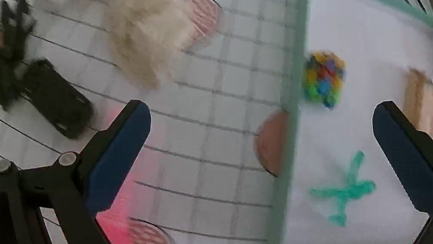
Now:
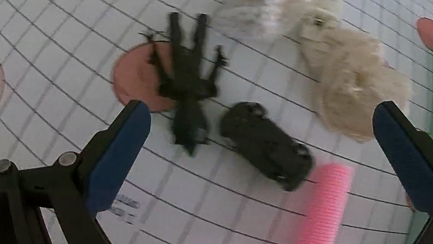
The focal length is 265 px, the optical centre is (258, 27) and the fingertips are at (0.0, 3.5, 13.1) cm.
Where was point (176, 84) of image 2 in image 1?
out of view
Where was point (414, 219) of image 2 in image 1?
[277, 187]
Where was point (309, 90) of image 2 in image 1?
[109, 44]
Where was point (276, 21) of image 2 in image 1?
out of view
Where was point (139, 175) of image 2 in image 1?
out of view
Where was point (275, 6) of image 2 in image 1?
out of view
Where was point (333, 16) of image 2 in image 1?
out of view
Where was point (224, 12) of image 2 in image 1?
out of view
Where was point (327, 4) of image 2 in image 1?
out of view
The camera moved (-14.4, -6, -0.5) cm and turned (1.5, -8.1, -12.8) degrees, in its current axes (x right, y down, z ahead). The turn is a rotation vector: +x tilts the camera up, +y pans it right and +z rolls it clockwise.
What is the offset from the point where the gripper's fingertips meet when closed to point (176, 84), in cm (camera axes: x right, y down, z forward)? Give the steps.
Match in image 1: out of view, so can't triangulate
Depth by eye ~ 17.6 cm
Right of the camera ~ -5.7 cm
Down from the camera ~ 4.0 cm
From the fingertips = (right, down, depth) - fingertips = (-5.7, 4.0, 17.6) - (0.0, 3.5, 13.1) = (-5.7, 0.5, 4.5) cm
Would the fingertips close on that exact spot? no
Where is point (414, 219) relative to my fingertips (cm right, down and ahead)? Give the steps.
Match in image 1: (277, 187)
Lens distortion: too large to triangulate
Depth by eye ~ 17.6 cm
Right of the camera ~ 15.5 cm
Down from the camera ~ 19.0 cm
From the fingertips = (right, down, depth) - fingertips = (15.5, 19.0, 17.6) - (0.0, 3.5, 13.1) = (15.5, 15.5, 4.5) cm
Would the fingertips close on that exact spot? no
